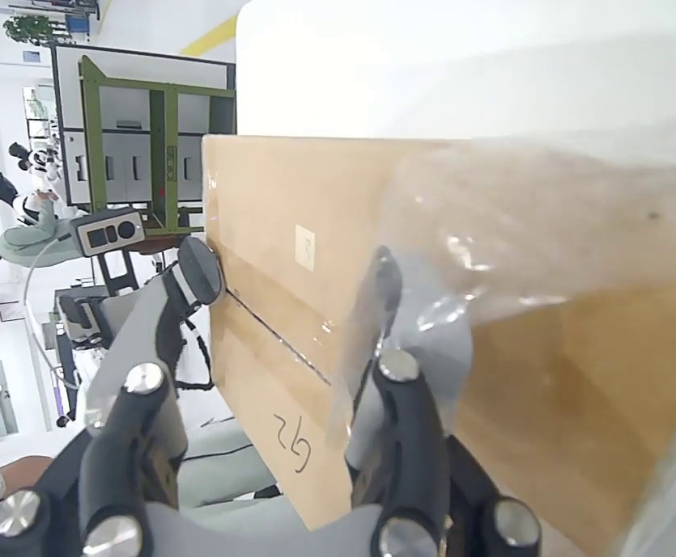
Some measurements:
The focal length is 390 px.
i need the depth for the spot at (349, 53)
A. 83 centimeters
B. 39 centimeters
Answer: B
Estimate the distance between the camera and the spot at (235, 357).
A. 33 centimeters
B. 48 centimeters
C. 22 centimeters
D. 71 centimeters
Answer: A
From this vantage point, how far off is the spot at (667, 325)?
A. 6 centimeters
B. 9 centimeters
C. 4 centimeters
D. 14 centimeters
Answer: B
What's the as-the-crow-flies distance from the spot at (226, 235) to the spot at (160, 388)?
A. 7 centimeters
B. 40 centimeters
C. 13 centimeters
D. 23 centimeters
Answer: D
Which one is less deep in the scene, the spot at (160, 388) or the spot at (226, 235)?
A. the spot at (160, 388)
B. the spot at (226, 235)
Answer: A
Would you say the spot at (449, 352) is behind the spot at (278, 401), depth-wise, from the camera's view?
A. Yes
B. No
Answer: B
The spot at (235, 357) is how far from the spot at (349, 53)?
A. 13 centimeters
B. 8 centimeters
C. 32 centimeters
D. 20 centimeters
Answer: C
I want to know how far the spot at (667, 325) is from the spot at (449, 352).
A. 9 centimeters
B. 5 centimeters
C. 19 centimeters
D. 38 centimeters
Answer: B
